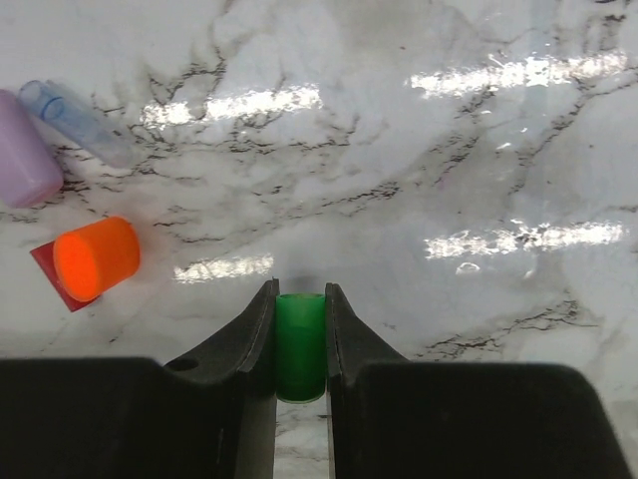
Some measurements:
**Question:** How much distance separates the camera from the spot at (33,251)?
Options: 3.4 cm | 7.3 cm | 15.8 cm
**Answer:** 15.8 cm

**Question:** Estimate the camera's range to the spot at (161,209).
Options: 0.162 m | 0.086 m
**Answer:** 0.162 m

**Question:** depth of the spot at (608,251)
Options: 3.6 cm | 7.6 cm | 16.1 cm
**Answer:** 16.1 cm

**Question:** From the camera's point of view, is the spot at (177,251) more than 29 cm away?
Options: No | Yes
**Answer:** No

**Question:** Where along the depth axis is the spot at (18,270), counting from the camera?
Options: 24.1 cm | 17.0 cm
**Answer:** 17.0 cm

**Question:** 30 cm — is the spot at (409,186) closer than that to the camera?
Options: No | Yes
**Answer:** Yes

